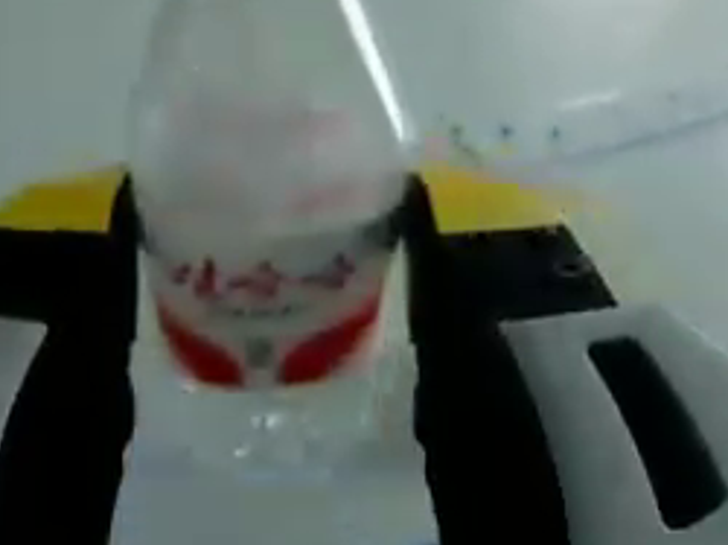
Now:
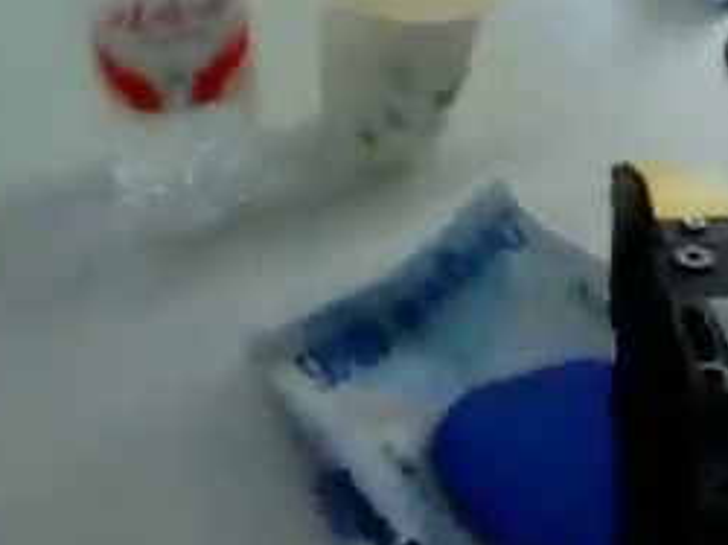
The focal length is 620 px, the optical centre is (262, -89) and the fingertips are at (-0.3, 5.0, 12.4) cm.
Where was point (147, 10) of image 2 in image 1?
[223, 274]
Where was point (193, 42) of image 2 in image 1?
[291, 317]
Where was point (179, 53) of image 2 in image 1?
[268, 327]
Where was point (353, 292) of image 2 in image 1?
out of view
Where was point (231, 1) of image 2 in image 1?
[357, 268]
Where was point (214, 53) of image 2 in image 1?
[320, 329]
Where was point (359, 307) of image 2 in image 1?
out of view
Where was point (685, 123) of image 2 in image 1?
out of view
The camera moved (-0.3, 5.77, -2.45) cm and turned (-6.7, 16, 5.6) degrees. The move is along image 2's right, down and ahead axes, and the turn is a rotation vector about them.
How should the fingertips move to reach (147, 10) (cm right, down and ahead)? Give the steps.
In image 1: (223, 274)
Lens distortion: too large to triangulate
Depth by eye ≈ 15.9 cm
Right of the camera = (x - centre x) × depth / focal length = (147 - 262) × 15.9 / 620 = -2.9 cm
Down from the camera = (y - centre y) × depth / focal length = (10 - (-89)) × 15.9 / 620 = 2.5 cm
From the fingertips = (right, down, depth) - fingertips = (-2.9, 2.5, 15.9) - (-0.3, 5.0, 12.4) = (-2.6, -2.5, 3.5) cm
If I closed now, would that point be between the fingertips? no
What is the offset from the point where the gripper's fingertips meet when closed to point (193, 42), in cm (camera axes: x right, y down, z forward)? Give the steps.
In image 1: (291, 317)
Lens distortion: too large to triangulate
Depth by eye ≈ 16.7 cm
Right of the camera = (x - centre x) × depth / focal length = (193 - 262) × 16.7 / 620 = -1.9 cm
Down from the camera = (y - centre y) × depth / focal length = (42 - (-89)) × 16.7 / 620 = 3.5 cm
From the fingertips = (right, down, depth) - fingertips = (-1.9, 3.5, 16.7) - (-0.3, 5.0, 12.4) = (-1.6, -1.5, 4.3) cm
If I closed now, would that point be between the fingertips? no
